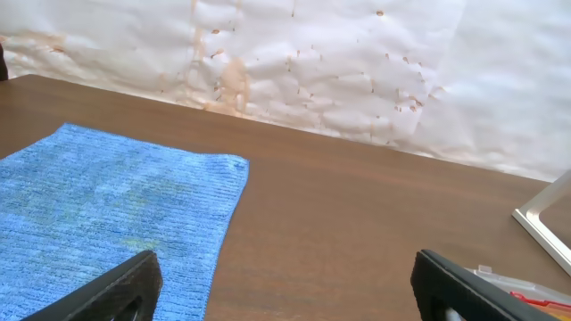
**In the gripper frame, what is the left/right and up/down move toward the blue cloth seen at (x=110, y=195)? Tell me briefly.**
Move 22cm to the left and 12cm down.

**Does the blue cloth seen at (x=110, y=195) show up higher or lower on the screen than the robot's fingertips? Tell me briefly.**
In the photo, the blue cloth seen at (x=110, y=195) appears higher than the robot's fingertips.

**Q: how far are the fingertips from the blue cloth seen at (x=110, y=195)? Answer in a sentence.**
The gap from the gripper tips to the blue cloth seen at (x=110, y=195) is around 32cm.

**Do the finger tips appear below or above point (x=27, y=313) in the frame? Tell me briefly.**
The finger tips appear above point (x=27, y=313) in the frame.

